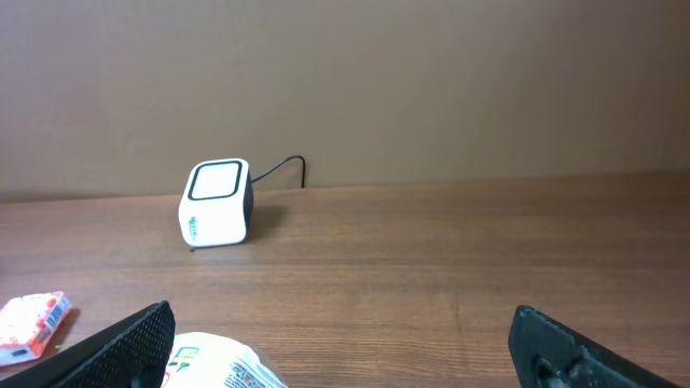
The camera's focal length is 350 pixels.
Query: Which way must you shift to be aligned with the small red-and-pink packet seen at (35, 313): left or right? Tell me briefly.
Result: Confirmed: left.
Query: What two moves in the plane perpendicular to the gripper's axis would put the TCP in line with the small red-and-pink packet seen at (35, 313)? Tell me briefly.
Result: Shift 12.5 inches to the left and 7.4 inches down.
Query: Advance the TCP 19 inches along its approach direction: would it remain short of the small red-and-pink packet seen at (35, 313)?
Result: no
